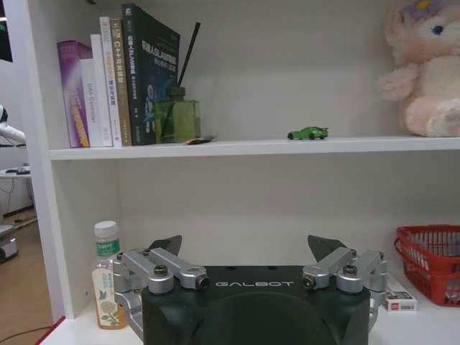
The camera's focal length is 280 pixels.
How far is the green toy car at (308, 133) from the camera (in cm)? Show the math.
Actual size ~ 7.6 cm
Opposite edges: (289, 133), (328, 133)
Size in pixels = 328 - 289 = 39 px
Depth = focal length * actual size / size in pixels = 280 * 7.6 / 39 = 54.6 cm
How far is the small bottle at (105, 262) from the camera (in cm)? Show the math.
Actual size ~ 20.9 cm
Opposite edges: (102, 221), (112, 329)
Size in pixels = sqrt((112 - 102)**2 + (329 - 221)**2) = 108 px
Depth = focal length * actual size / size in pixels = 280 * 20.9 / 108 = 54.2 cm
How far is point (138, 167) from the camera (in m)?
0.758
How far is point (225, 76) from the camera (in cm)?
69.7
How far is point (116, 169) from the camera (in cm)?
76.1
